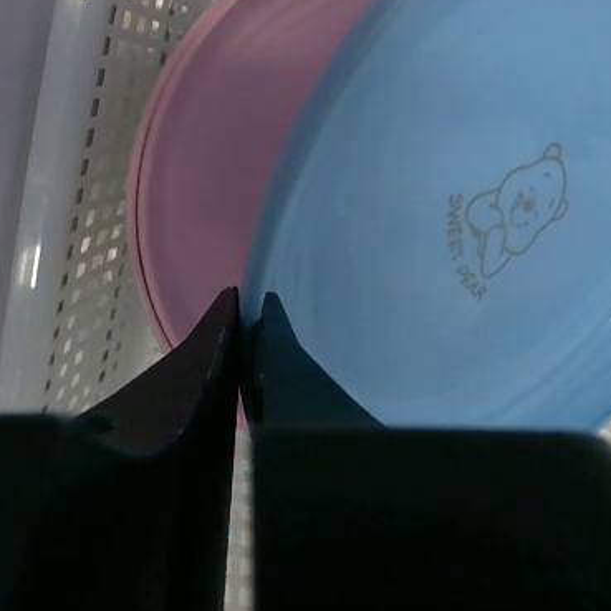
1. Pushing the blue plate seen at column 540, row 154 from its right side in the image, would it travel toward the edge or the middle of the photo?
the middle
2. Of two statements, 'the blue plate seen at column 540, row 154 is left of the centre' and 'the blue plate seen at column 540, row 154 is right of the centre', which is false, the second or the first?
the first
